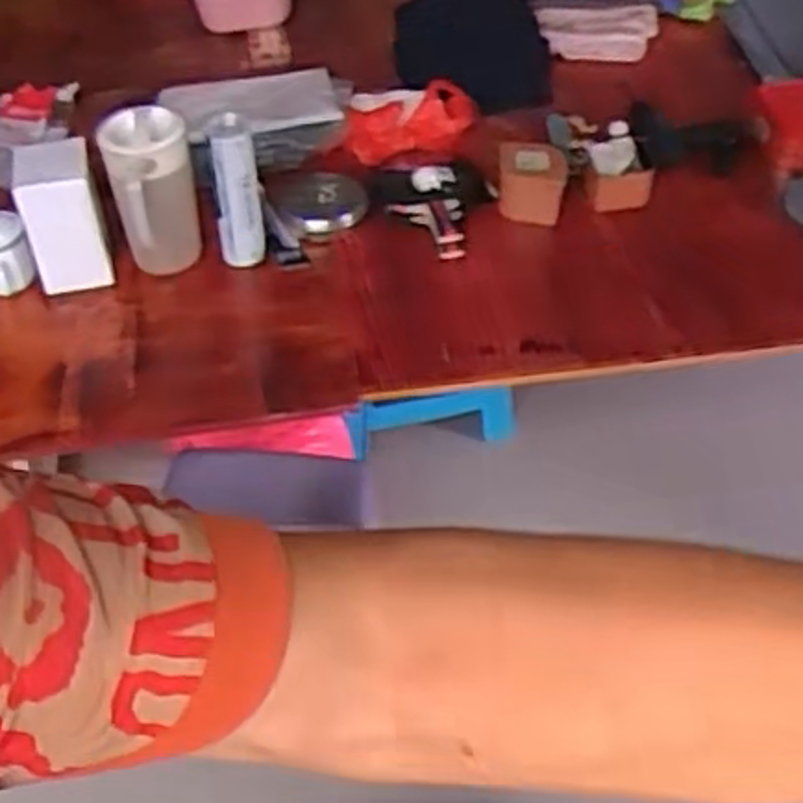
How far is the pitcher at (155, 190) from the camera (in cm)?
164.2
